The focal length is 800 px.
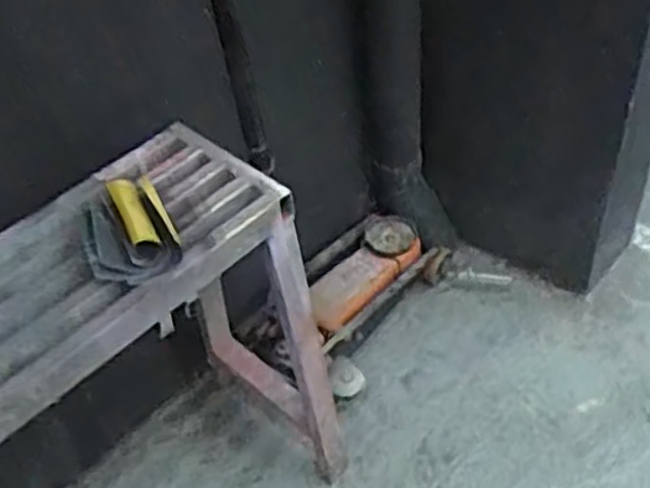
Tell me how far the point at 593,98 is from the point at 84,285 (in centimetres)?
105.0

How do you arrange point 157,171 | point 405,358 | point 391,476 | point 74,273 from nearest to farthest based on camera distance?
1. point 74,273
2. point 157,171
3. point 391,476
4. point 405,358

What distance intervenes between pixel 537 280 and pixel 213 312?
777 mm

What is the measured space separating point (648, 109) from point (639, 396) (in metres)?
0.576

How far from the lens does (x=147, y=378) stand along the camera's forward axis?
1673 millimetres

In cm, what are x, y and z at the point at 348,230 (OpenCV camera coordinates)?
(5.7, -3.2, 193.7)

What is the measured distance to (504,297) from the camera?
185.2 cm

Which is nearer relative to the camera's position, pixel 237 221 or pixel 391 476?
pixel 237 221

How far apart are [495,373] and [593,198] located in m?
0.423

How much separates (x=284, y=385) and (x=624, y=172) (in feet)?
2.735

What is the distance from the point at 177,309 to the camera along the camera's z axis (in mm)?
1052

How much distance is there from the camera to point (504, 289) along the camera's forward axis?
1873 mm

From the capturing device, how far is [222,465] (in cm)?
164.8

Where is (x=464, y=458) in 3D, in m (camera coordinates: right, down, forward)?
(0.277, 0.426, 1.583)

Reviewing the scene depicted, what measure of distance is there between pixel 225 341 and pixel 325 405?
32.5 centimetres

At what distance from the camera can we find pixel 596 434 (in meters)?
1.583

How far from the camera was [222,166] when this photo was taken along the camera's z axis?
3.905 feet

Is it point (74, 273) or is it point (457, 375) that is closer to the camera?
point (74, 273)

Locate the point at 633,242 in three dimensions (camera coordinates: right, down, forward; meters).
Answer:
(0.760, -0.005, 1.971)

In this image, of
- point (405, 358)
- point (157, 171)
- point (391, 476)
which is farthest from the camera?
point (405, 358)

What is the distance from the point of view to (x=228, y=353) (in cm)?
164.4

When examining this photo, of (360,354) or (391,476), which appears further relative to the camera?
(360,354)

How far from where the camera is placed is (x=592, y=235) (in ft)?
5.733
